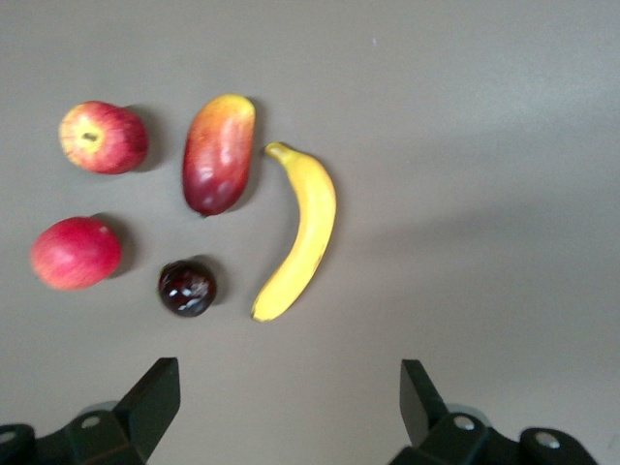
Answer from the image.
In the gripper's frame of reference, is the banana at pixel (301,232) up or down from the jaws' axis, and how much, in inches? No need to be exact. up by 2 inches
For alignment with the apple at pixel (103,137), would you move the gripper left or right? left
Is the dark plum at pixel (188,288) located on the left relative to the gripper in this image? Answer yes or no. yes
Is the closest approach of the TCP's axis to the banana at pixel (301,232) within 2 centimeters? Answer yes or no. no
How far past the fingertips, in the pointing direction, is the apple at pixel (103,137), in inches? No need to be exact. roughly 8 inches
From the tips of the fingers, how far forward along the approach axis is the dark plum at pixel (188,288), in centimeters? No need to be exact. roughly 21 centimeters
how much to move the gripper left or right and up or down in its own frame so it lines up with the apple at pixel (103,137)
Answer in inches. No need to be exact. left by 7 inches, up by 5 inches
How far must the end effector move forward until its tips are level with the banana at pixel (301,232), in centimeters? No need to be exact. roughly 22 centimeters
